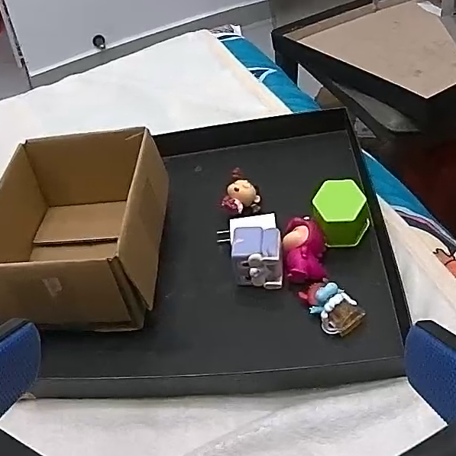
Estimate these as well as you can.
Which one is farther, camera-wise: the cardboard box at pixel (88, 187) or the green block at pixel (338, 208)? the cardboard box
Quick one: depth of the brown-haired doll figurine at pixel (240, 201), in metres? about 0.592 m
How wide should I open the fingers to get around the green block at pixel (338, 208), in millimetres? about 52 mm
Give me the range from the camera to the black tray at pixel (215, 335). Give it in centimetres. about 49.2 cm
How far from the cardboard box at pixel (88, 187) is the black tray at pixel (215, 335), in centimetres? about 24.6 cm
